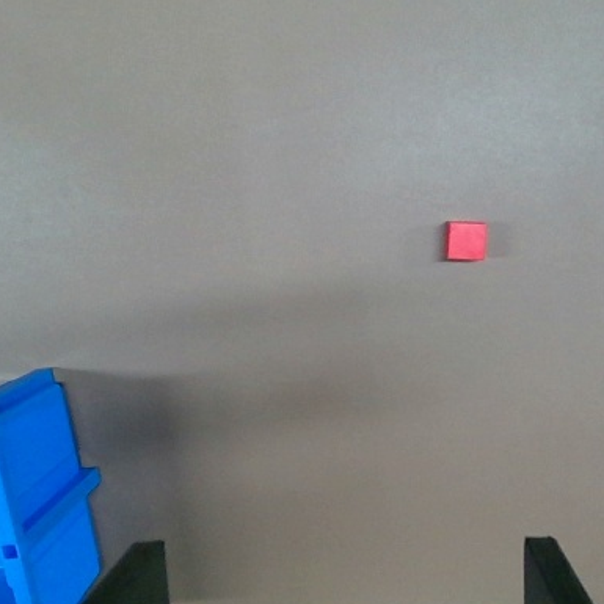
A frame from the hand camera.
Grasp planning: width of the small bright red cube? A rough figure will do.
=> Approximately 4 cm
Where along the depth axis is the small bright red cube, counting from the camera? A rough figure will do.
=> Approximately 57 cm
